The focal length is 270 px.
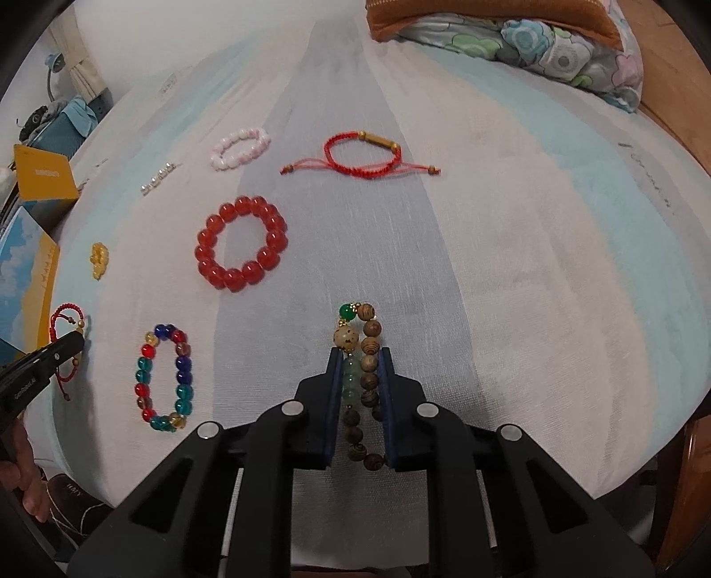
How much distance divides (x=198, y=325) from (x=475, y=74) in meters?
0.556

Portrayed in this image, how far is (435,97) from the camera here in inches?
10.91

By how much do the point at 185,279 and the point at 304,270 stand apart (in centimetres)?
9.2

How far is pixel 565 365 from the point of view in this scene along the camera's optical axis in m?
0.122

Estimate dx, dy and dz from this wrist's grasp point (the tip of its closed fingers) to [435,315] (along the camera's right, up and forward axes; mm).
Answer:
(38, 23, 15)

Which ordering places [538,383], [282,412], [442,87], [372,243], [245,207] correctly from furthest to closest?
1. [442,87]
2. [245,207]
3. [372,243]
4. [538,383]
5. [282,412]

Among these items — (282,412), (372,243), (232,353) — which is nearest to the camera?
(282,412)

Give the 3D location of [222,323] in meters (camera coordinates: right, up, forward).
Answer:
(-0.085, -0.020, 0.151)

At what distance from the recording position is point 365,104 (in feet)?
0.886

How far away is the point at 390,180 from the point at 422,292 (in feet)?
0.316

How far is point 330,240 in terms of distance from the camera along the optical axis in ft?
0.567

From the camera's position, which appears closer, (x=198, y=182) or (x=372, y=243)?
(x=372, y=243)

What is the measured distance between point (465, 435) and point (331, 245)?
0.137 metres

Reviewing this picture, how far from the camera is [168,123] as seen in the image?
368 mm

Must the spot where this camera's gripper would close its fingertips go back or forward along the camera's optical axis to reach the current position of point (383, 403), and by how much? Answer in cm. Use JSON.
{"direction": "back", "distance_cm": 4.7}

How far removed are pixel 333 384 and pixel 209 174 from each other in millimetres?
250

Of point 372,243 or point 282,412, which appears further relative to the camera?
point 372,243

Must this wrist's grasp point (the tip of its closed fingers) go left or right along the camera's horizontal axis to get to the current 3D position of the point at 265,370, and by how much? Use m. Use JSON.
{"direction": "left", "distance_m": 0.053}

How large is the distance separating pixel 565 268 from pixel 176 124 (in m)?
0.602

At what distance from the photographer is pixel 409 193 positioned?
0.616ft

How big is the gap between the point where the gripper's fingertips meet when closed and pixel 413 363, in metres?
0.024

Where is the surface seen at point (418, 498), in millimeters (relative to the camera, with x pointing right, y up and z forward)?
(26, -98, 101)

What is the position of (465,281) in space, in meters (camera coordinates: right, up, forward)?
(0.059, 0.006, 0.152)

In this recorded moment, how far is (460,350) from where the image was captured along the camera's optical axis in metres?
0.134

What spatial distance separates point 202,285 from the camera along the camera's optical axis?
0.540 feet

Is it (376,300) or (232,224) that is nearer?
(376,300)

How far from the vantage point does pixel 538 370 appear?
124mm
